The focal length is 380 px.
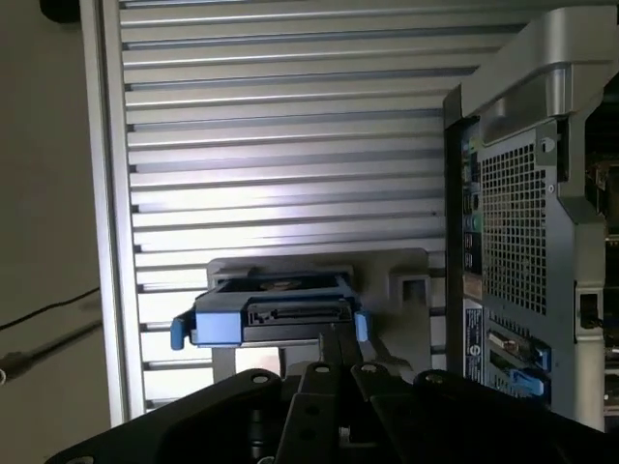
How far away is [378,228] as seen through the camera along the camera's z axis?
37.9 cm

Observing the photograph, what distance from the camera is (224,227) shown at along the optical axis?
37.9 centimetres

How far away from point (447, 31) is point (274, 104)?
0.605 feet

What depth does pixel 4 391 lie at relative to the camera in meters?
1.170

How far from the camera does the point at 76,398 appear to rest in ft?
3.861

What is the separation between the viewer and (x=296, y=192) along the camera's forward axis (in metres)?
0.378

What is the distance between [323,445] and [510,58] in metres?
0.264

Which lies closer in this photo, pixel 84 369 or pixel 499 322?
pixel 499 322

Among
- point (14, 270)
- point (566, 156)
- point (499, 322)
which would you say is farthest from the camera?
point (14, 270)

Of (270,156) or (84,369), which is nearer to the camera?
(270,156)

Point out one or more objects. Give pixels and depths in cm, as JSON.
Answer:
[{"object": "disk", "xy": [275, 314], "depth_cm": 22.9}]

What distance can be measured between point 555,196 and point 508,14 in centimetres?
24.7

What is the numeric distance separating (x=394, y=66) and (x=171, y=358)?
365 millimetres

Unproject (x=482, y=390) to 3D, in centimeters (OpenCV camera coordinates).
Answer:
(4.7, 4.2, 10.4)

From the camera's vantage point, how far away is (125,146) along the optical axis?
37.6cm

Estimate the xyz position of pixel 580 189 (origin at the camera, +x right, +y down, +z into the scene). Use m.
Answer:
(0.160, -0.028, 0.224)

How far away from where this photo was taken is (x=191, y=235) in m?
0.379

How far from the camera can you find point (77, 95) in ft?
3.769
